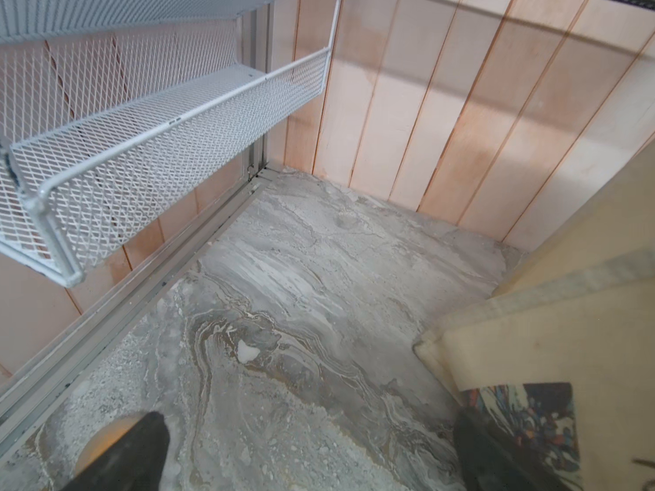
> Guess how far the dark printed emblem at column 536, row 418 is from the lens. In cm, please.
In this image, the depth of the dark printed emblem at column 536, row 418 is roughly 15.8 cm.
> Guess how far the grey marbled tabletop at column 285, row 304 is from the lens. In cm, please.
In this image, the depth of the grey marbled tabletop at column 285, row 304 is roughly 30.3 cm.
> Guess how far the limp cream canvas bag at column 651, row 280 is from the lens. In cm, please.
In this image, the depth of the limp cream canvas bag at column 651, row 280 is roughly 13.5 cm.
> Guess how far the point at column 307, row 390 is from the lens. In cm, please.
In this image, the depth of the point at column 307, row 390 is roughly 24.7 cm.
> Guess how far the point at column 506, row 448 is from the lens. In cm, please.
In this image, the depth of the point at column 506, row 448 is roughly 7.5 cm.
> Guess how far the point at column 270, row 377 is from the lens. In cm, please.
In this image, the depth of the point at column 270, row 377 is roughly 24.8 cm.
